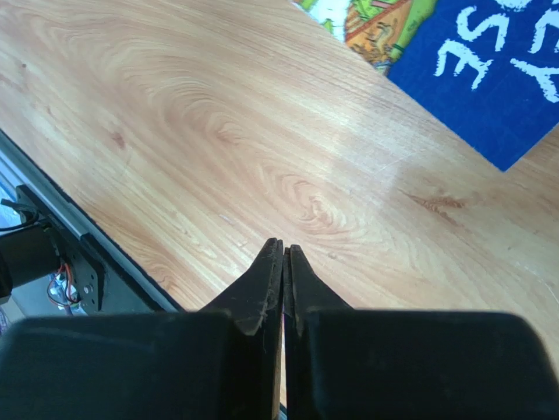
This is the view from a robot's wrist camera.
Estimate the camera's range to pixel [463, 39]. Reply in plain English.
Pixel [463, 39] has a depth from the camera of 11.4 cm.

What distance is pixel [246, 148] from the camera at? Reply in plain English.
From where the picture was taken, pixel [246, 148] is about 22.8 cm away.

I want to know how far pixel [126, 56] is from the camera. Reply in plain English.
Measured from the camera, pixel [126, 56] is 27.6 cm away.

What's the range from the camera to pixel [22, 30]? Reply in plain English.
The distance from the camera to pixel [22, 30] is 37.2 cm.

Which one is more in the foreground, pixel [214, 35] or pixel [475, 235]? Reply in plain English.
Between pixel [214, 35] and pixel [475, 235], the one more in the foreground is pixel [475, 235].

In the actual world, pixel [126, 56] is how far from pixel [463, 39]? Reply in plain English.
Measured in 3D, the distance from pixel [126, 56] to pixel [463, 39] is 24.2 cm.

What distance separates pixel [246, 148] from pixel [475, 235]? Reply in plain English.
As the crow flies, pixel [246, 148] to pixel [475, 235] is 13.4 cm.

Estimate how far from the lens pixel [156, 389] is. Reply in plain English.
Pixel [156, 389] is at a depth of 3.1 cm.

